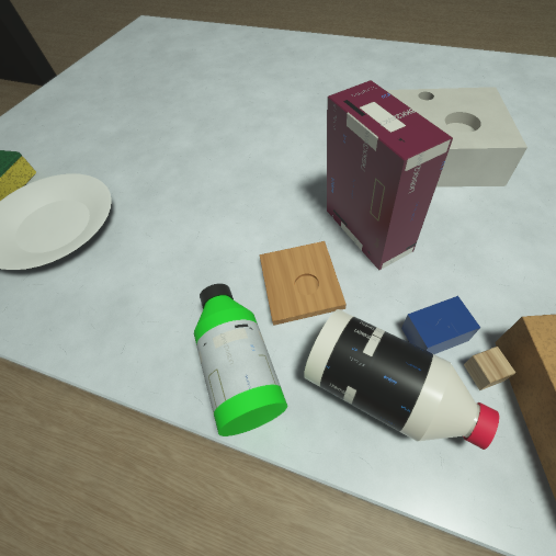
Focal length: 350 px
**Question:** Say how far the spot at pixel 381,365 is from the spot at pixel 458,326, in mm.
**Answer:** 98 millimetres.

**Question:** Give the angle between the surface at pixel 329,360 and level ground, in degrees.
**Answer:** 36°.

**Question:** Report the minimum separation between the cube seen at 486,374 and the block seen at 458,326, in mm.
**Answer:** 18 millimetres.

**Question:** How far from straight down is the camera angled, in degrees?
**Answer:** 34°.

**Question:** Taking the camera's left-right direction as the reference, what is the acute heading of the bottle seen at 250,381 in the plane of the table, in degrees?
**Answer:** 70°.

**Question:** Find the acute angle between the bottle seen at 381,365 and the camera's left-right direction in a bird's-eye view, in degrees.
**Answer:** 32°.

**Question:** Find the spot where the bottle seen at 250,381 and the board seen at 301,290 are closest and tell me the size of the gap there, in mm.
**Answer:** 18 millimetres.

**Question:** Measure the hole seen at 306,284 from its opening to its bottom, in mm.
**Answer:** 4 millimetres.

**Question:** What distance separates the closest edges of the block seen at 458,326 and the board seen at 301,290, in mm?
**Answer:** 58 millimetres.

